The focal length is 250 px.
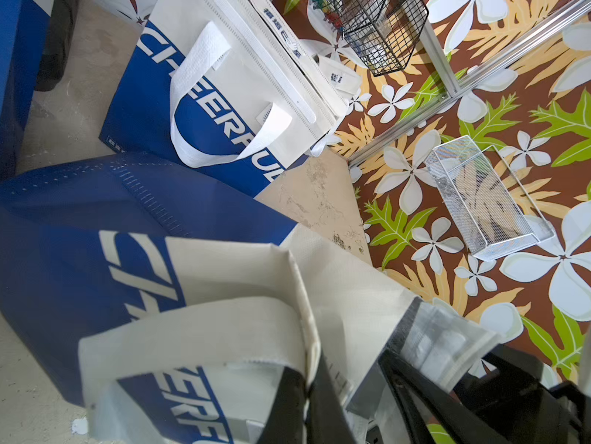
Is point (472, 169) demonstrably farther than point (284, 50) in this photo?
Yes

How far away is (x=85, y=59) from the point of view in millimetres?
388

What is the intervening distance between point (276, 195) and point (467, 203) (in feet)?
1.73

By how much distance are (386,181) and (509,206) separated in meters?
0.36

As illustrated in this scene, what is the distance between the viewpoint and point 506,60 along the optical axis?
2.111ft

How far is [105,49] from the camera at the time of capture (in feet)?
1.36

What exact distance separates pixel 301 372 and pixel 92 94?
474 millimetres

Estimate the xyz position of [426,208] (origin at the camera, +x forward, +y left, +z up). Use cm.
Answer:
(74.6, -40.5, 4.0)

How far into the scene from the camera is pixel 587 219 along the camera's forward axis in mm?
485

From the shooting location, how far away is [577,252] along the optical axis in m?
0.49

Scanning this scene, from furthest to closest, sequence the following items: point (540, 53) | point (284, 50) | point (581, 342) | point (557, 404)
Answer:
point (540, 53) → point (581, 342) → point (284, 50) → point (557, 404)

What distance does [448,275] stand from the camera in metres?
0.66

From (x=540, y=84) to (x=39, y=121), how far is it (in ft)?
3.26

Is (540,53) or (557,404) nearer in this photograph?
(557,404)

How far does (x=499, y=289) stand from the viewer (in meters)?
0.57

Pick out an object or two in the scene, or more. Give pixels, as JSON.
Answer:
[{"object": "takeout bag", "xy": [224, 276]}]

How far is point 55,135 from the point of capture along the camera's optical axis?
327 mm

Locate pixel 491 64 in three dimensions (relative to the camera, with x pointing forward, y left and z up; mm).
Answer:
(661, -552, 413)
